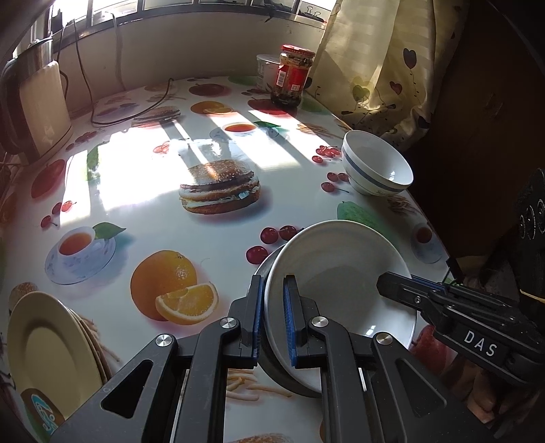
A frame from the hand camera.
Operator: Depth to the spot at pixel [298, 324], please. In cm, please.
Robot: In this image, the depth of the spot at pixel [298, 324] is roughly 7.8 cm.
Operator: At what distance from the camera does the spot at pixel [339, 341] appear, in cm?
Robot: The image puts the spot at pixel [339, 341] at a depth of 6.6 cm.
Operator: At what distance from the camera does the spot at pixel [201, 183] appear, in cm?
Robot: The estimated depth of the spot at pixel [201, 183] from the camera is 23.0 cm.
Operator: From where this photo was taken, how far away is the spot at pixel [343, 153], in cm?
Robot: The distance between the lens and the spot at pixel [343, 153] is 24.5 cm.
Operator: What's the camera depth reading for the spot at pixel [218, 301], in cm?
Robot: Judging by eye, the spot at pixel [218, 301] is 16.5 cm from the camera.
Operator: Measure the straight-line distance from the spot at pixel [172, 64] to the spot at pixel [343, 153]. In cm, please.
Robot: The direct distance between the spot at pixel [172, 64] and the spot at pixel [343, 153] works out to 49.6 cm.
